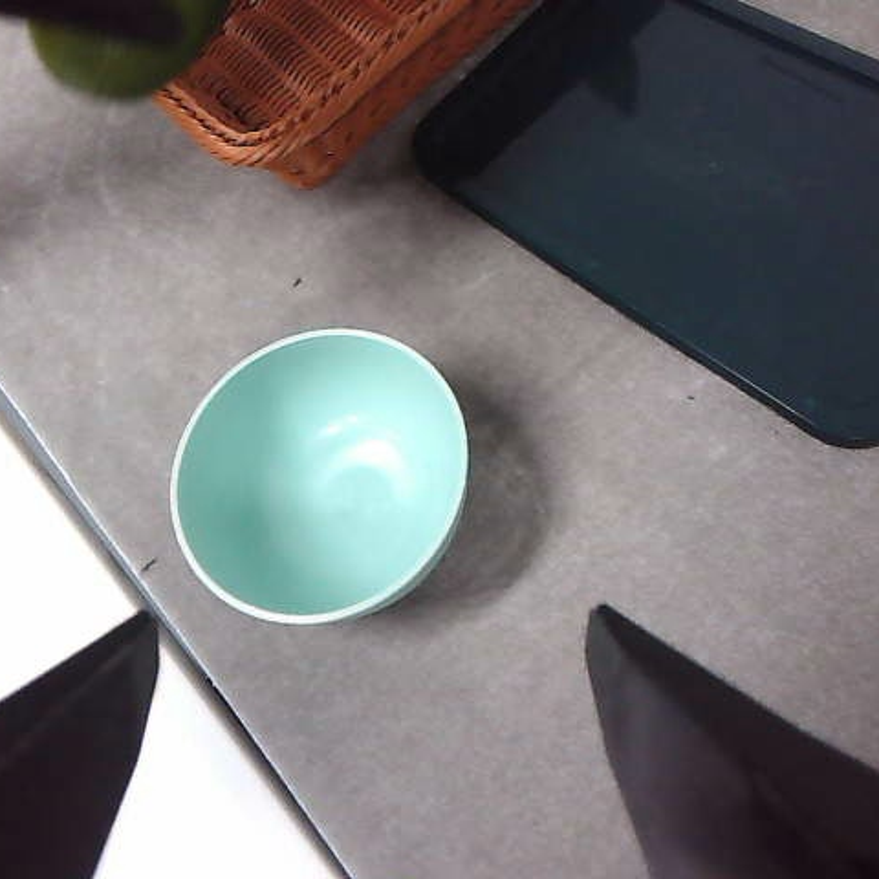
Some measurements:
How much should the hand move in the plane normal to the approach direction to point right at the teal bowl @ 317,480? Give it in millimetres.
left: 25 millimetres, then down: 80 millimetres

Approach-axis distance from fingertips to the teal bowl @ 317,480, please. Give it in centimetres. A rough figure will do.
about 23 centimetres

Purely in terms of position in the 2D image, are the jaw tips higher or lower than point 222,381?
lower

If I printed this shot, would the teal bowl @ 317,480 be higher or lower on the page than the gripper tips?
higher

